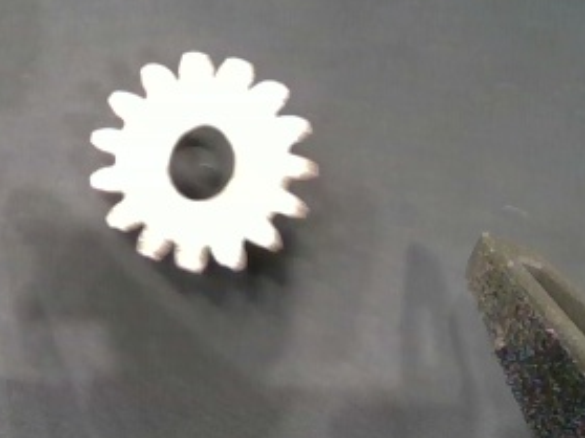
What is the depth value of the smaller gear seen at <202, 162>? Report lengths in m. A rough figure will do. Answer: The camera is 0.15 m from the smaller gear seen at <202, 162>.
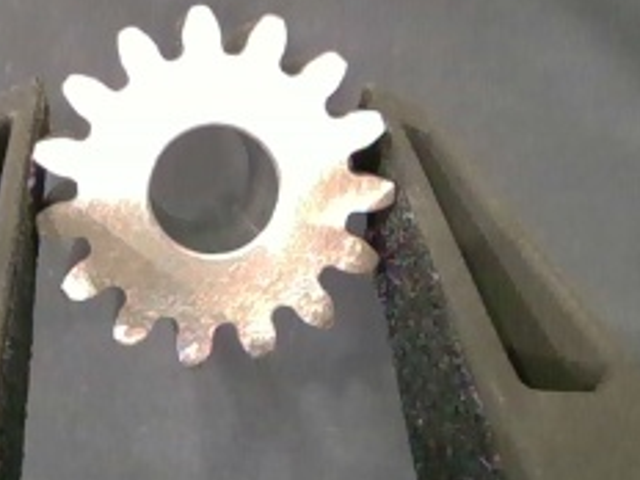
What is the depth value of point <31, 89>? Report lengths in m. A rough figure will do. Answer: The camera is 0.11 m from point <31, 89>.
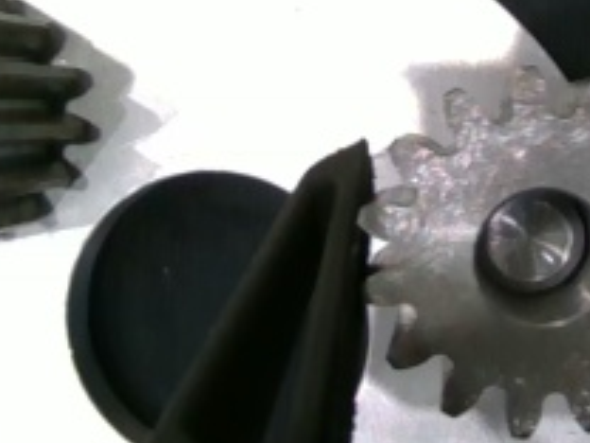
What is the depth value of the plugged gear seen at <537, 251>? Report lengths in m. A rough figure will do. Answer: The camera is 0.11 m from the plugged gear seen at <537, 251>.
